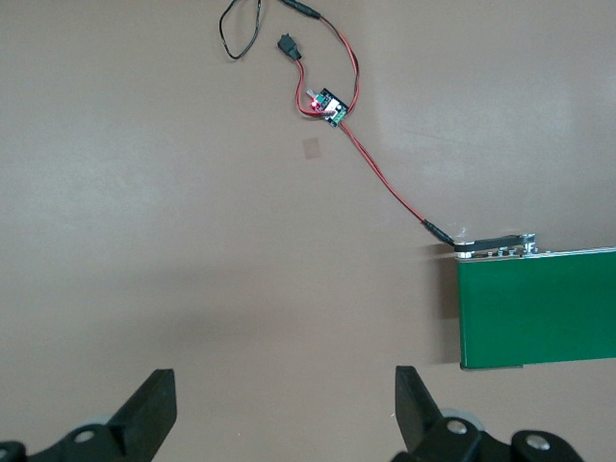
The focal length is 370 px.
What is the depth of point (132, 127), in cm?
55.8
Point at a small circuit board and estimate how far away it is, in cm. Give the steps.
Position in the image: (325, 101)
Edges: (309, 90), (342, 118)
Apparent size = √((342 - 309)² + (118 - 90)²) = 43 px
Actual size ≈ 6.5 cm
Distance = focal length × actual size / apparent size = 370 × 6.5 / 43 = 55.9 cm
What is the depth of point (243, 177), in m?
0.562
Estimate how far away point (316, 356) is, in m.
0.586
